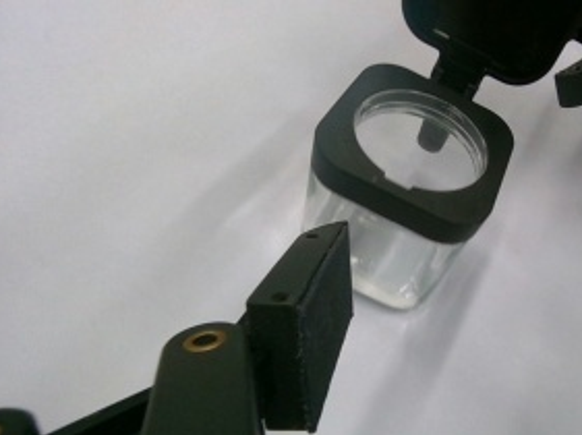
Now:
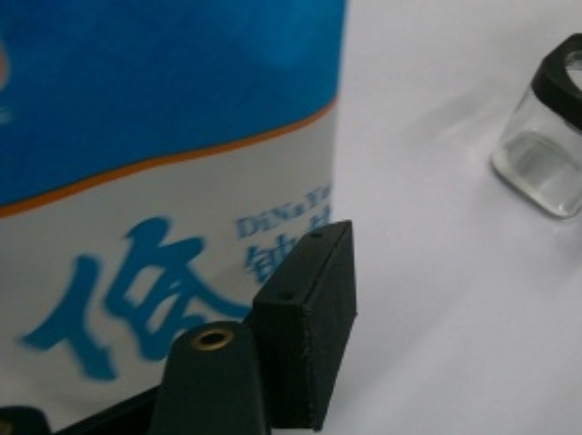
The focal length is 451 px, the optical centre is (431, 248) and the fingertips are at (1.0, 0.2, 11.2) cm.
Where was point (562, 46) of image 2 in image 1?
[348, 93]
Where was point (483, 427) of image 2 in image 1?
out of view
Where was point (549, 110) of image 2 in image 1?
[346, 200]
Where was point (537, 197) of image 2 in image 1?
[370, 291]
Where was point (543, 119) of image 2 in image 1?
[342, 208]
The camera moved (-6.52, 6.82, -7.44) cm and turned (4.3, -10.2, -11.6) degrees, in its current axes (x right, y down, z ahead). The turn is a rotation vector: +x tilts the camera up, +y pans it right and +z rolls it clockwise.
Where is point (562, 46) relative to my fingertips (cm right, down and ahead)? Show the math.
In image 1: (348, 93)
Lens distortion: small
Corrected for the turn = (348, 93) rotated by (-4.3, 10.2, 11.6) degrees = (458, 126)
Parallax in x = 458 - 562 = -104 px
Pixels from centre = 458 - 431 = 27 px
Depth = (focal length × move right - pixels from centre × move ahead) / parallax = (451 × (-6.52) - 27 × (-7.44)) / (-104) = (-2940.52 - (-200.88)) / (-104) = -2739.64 / (-104) = 26.3 cm
Right of the camera = (x - centre x) × depth / focal length = (562 - 431) × 26.3 / 451 = 7.6 cm
Down from the camera = (y - centre y) × depth / focal length = (46 - 248) × 26.3 / 451 = -11.8 cm
From the fingertips = (right, down, depth) - fingertips = (7.6, -11.8, 26.3) - (1.0, 0.2, 11.2) = (6.6, -12.0, 15.1) cm
Between the fingers? no
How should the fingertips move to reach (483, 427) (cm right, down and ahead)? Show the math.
In image 1: out of view, so can't triangulate
Estimated depth ≈ 21.1 cm
Right of the camera = (x - centre x) × depth / focal length = (483 - 431) × 21.1 / 451 = 2.4 cm
Down from the camera = (y - centre y) × depth / focal length = (427 - 248) × 21.1 / 451 = 8.4 cm
From the fingertips = (right, down, depth) - fingertips = (2.4, 8.4, 21.1) - (1.0, 0.2, 11.2) = (1.4, 8.2, 9.9) cm
Between the fingers? no
